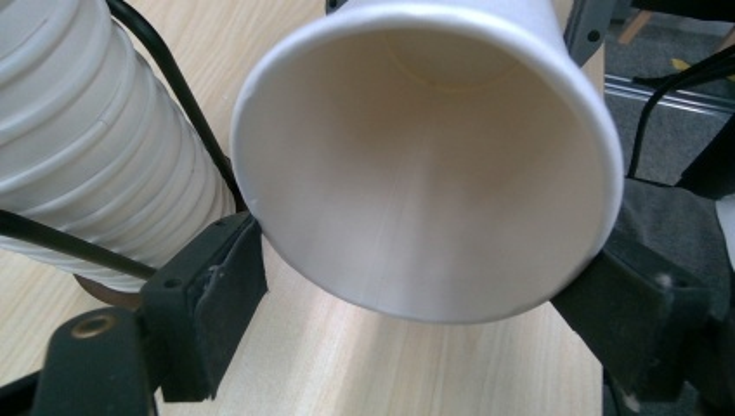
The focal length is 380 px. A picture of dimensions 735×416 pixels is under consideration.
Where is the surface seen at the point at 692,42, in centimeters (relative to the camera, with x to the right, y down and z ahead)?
(109.8, -56.2, 126.5)

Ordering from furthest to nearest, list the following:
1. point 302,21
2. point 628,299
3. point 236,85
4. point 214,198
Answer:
point 302,21, point 236,85, point 214,198, point 628,299

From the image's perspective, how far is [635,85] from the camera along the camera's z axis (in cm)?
113.6

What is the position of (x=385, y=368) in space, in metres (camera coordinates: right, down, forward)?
(0.009, 0.086, 0.201)

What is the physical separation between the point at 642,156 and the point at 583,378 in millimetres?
1088

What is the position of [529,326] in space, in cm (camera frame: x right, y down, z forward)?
(9.2, 6.7, 21.3)

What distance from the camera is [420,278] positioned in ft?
0.335

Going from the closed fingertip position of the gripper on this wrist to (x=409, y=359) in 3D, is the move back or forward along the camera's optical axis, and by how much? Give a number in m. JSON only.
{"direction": "forward", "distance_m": 0.090}

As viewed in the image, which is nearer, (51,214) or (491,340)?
(51,214)

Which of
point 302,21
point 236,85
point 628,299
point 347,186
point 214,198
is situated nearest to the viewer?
point 628,299

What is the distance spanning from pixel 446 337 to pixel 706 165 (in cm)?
38.0

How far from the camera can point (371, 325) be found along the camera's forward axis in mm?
211

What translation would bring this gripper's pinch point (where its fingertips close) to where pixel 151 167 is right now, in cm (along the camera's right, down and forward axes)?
(-9.3, -2.3, 3.0)

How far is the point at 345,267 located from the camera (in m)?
0.101

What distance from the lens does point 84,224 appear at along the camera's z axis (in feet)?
0.430

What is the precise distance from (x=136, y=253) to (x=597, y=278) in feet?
0.559

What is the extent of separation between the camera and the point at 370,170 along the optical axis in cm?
11.7

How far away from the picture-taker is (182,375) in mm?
68

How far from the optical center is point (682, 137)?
1080mm

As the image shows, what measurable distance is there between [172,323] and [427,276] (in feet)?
0.205

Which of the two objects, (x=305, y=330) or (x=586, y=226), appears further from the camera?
(x=305, y=330)

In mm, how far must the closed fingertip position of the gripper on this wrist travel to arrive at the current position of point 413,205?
10

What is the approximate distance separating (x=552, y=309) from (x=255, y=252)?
191mm

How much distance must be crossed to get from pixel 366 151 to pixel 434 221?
0.030 metres

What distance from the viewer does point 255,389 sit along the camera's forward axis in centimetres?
19.5

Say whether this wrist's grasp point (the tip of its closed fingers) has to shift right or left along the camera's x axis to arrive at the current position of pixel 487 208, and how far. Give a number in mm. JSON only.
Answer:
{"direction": "right", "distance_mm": 24}

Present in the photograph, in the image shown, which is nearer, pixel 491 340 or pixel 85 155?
pixel 85 155
